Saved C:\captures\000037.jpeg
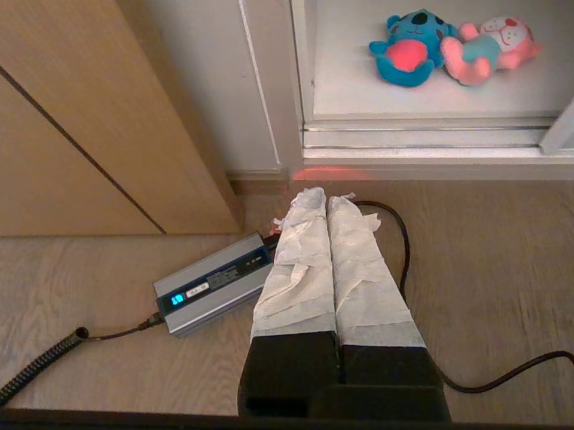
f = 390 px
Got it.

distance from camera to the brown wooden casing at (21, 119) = 47 cm
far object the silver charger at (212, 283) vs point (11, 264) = point (11, 264)
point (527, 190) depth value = 79 cm
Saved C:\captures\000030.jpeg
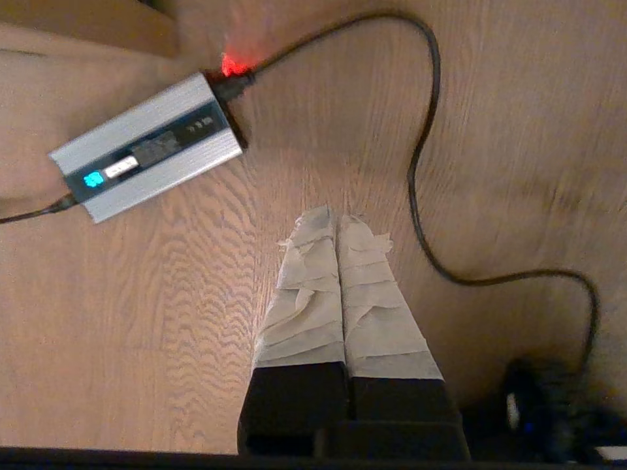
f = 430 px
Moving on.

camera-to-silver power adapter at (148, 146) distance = 51 cm
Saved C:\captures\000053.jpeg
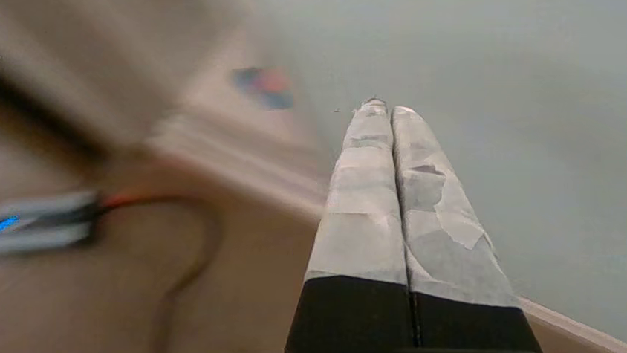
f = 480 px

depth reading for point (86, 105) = 91 cm
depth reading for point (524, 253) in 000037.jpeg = 73 cm
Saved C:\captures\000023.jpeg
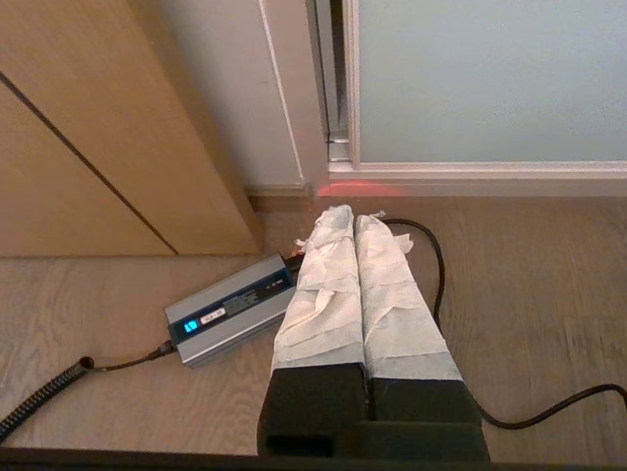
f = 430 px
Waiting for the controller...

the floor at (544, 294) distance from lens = 73 cm
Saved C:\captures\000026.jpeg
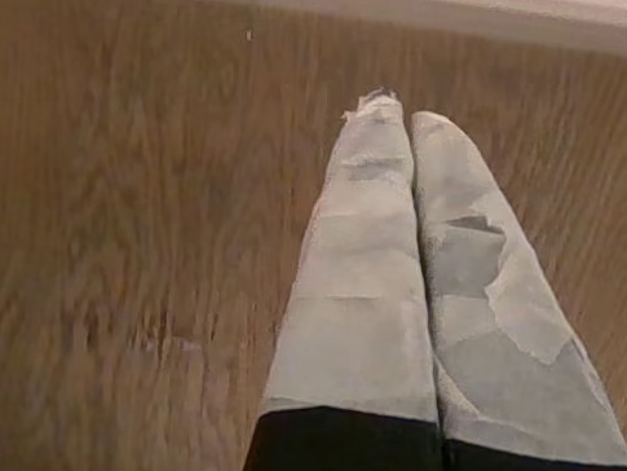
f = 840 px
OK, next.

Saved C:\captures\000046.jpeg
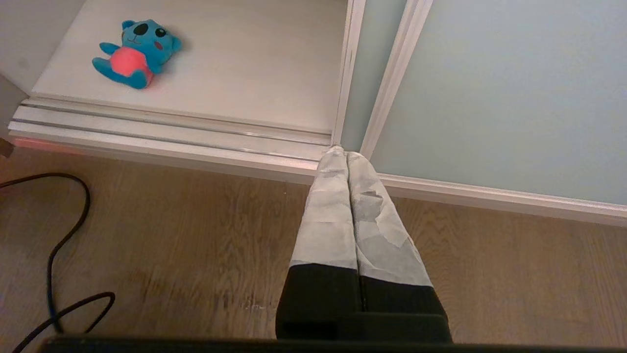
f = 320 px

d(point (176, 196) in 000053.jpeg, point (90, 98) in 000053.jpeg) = 27 cm
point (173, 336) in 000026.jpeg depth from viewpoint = 65 cm
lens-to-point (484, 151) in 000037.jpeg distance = 75 cm
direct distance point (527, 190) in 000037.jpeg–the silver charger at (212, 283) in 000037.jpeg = 65 cm
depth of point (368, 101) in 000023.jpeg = 65 cm
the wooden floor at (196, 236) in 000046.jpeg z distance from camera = 71 cm
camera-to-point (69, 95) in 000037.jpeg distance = 43 cm
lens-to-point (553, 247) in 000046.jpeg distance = 74 cm
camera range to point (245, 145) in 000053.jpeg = 96 cm
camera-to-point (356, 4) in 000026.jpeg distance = 68 cm
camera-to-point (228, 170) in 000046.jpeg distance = 75 cm
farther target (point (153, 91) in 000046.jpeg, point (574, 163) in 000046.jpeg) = point (153, 91) in 000046.jpeg
